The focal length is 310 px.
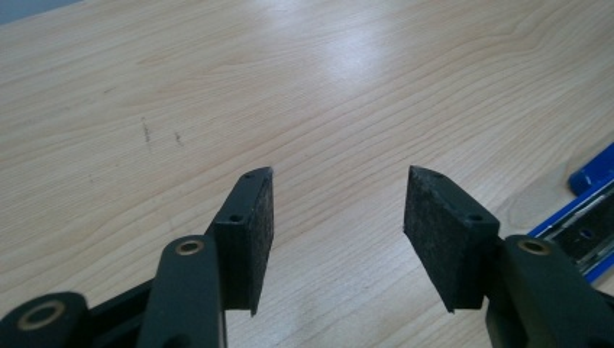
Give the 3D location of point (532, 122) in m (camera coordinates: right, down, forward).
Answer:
(0.151, -0.034, 0.207)

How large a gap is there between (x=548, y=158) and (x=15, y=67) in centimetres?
45.4

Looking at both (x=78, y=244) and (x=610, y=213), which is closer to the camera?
(x=610, y=213)

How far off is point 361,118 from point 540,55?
0.157 metres

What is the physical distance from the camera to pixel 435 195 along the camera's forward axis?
0.085 metres

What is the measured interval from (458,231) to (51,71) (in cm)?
36.8

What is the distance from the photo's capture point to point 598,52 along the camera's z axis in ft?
0.790

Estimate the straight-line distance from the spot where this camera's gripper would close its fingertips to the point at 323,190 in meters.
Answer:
0.078

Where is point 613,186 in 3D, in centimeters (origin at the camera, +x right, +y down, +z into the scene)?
(13.8, 0.6, 14.0)

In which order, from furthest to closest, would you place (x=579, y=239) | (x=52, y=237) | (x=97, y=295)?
(x=52, y=237) → (x=97, y=295) → (x=579, y=239)

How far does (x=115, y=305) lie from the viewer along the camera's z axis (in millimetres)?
63

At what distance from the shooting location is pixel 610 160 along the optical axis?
0.172 meters

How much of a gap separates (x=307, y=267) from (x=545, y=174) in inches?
5.87

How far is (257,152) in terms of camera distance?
0.695 feet

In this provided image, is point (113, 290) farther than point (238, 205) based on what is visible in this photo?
Yes

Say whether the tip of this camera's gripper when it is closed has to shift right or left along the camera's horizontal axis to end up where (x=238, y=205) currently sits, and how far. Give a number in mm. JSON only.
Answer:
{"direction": "left", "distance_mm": 28}

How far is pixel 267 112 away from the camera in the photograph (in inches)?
9.23

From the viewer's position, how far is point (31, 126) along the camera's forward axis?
0.248 meters

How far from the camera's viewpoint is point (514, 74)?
9.24 inches

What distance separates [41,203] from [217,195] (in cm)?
11.8

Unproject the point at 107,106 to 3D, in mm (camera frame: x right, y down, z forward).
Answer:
(-162, -55, 254)

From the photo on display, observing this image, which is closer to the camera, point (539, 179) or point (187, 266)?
point (187, 266)

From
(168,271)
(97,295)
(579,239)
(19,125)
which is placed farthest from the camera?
(19,125)

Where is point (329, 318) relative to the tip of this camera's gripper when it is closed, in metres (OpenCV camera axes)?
(0.001, 0.062, 0.035)

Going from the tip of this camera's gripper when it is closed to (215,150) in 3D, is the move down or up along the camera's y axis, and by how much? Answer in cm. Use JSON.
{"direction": "up", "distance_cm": 2.3}

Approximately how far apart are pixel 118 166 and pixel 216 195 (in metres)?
0.080

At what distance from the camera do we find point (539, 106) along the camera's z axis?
21.4 centimetres
